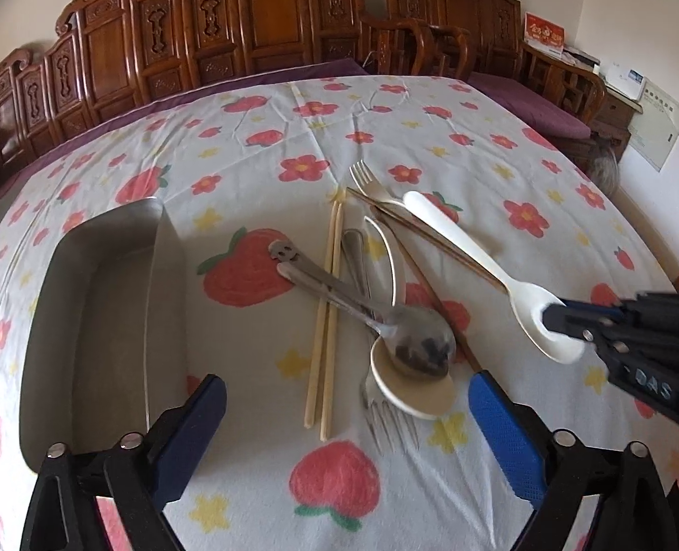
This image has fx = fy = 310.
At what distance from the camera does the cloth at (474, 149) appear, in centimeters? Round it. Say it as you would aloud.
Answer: Thirty-five centimetres
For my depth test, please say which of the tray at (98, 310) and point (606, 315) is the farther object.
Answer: The tray at (98, 310)
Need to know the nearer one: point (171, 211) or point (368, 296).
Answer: Point (368, 296)
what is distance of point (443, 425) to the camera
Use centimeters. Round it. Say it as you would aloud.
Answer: Sixteen centimetres
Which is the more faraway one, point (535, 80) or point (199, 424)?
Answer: Point (535, 80)
